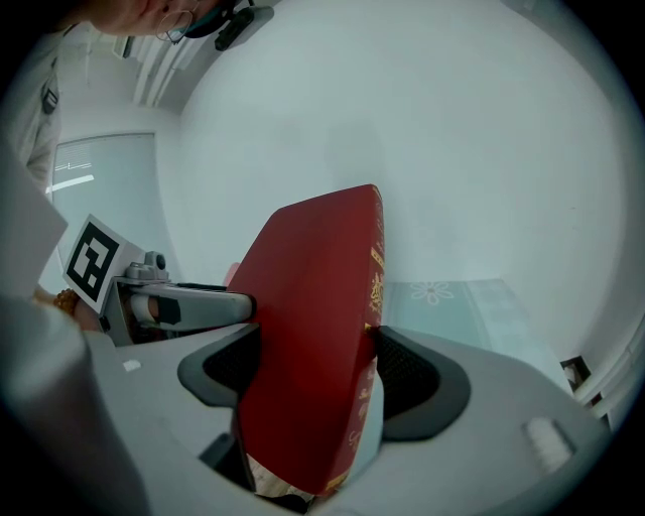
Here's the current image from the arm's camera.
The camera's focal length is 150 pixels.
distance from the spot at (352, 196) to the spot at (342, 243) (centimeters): 5.3
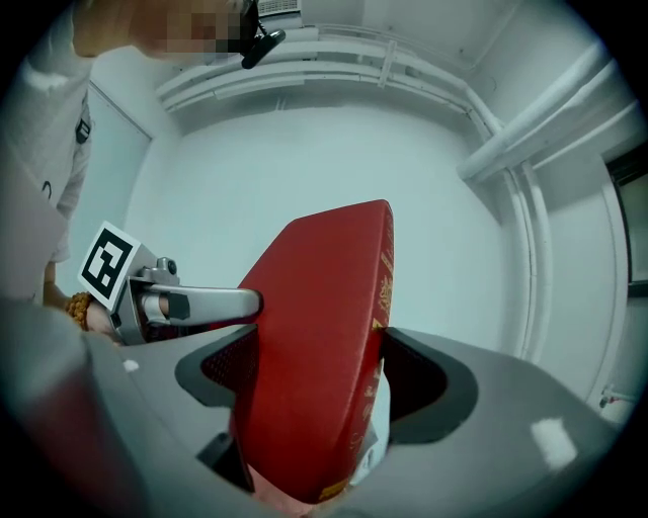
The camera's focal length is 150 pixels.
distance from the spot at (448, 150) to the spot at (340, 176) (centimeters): 115.4
